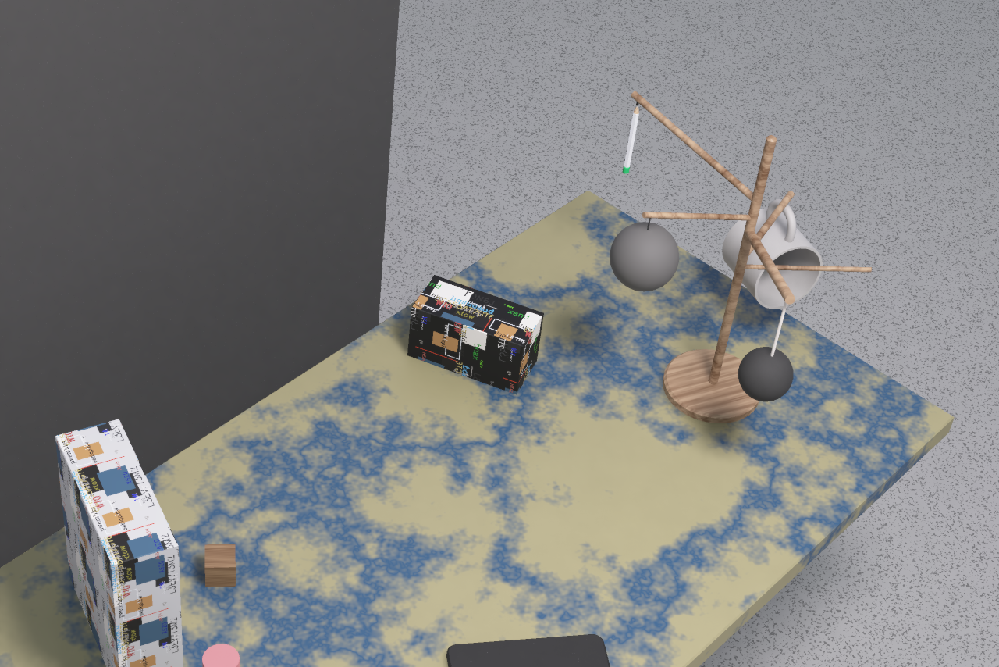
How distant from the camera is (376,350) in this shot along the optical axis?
209.9 cm

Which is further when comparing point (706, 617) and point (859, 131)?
point (859, 131)

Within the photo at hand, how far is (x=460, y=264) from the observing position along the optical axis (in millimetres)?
3162

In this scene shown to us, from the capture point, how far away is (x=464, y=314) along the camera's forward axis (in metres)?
2.044

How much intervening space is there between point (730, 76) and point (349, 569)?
2054 mm

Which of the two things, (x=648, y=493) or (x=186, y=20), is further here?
(x=186, y=20)

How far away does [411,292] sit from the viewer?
3.096 meters

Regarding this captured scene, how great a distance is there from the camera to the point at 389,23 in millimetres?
2465

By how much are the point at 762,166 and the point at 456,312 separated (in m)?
0.391

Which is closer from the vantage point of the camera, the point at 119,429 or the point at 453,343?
the point at 119,429

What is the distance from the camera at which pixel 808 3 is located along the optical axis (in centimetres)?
389.7

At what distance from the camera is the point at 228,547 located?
1.825m

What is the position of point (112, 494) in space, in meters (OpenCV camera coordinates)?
(-0.347, 0.145, 1.632)

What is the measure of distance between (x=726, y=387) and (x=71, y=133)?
2.659 ft

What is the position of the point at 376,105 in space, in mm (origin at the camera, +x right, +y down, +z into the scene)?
(-172, -318, 2542)

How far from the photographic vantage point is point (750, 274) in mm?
2079

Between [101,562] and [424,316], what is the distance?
55.5cm
